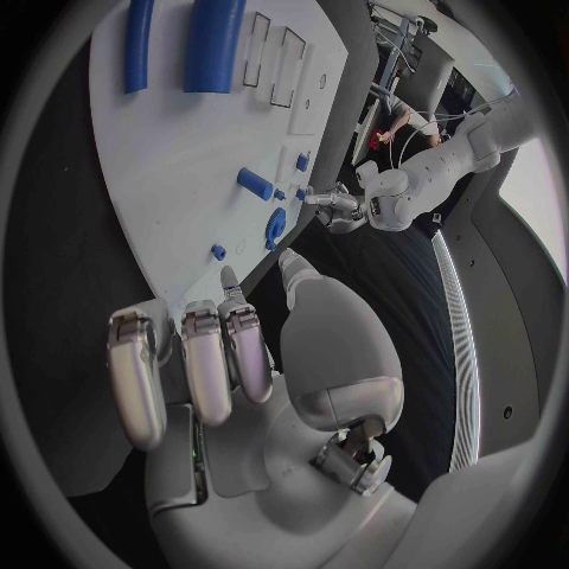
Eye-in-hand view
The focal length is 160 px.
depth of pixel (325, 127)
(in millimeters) 294
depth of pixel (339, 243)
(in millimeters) 1102
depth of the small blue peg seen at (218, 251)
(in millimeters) 169
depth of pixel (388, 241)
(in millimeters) 1392
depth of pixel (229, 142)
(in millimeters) 124
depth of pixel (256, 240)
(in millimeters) 296
